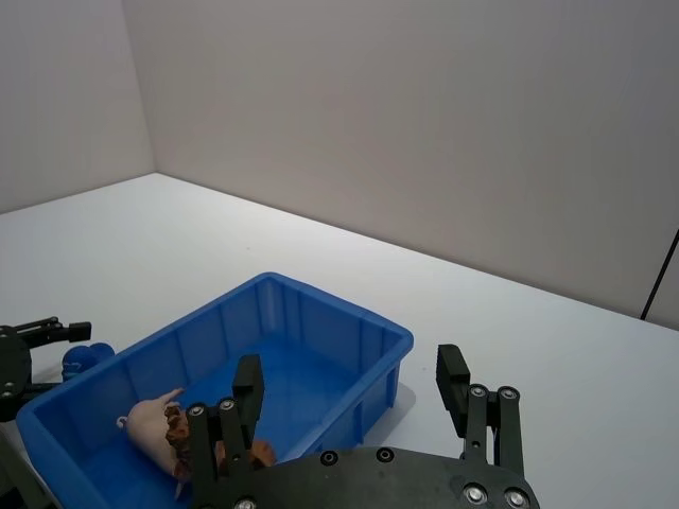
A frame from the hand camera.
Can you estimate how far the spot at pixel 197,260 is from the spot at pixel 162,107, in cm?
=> 44
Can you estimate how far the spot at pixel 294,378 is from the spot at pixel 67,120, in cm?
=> 72
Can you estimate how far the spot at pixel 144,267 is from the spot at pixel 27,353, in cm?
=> 26
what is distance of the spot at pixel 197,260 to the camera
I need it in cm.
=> 61
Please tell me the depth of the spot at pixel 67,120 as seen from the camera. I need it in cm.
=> 78
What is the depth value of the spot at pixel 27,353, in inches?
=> 13
